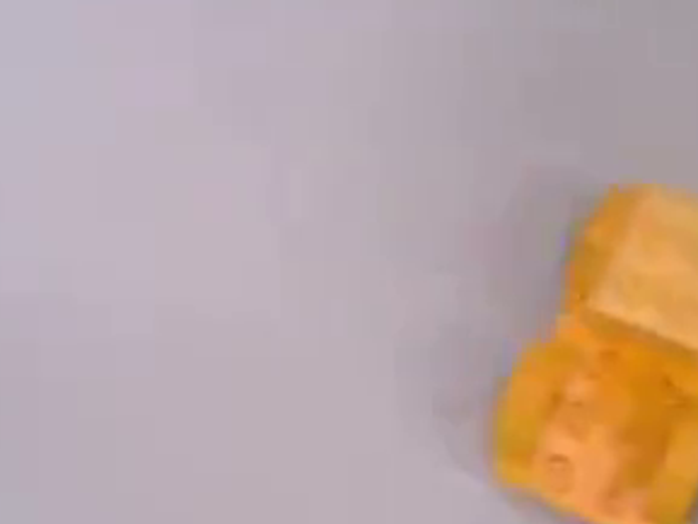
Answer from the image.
Q1. Depth ordering question: point (x=177, y=131) in front of point (x=373, y=404) relative to the camera?
A1. No.

Q2. How far is it from point (x=177, y=131) over to point (x=18, y=290)?
A2. That's roughly 7.9 cm.

Q3. Checking: how far is point (x=310, y=165) from my camera right now?
A3. Looks like 33.0 cm.

Q4. Between point (x=312, y=121) and point (x=373, y=404), how far is it?
A4. roughly 10.6 cm

